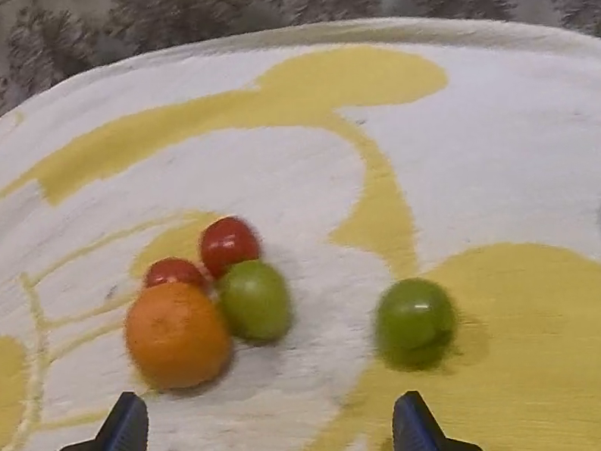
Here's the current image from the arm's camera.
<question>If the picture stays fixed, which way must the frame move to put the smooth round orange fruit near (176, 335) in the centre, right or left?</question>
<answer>left</answer>
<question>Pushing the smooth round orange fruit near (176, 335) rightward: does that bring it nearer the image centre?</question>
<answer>yes</answer>
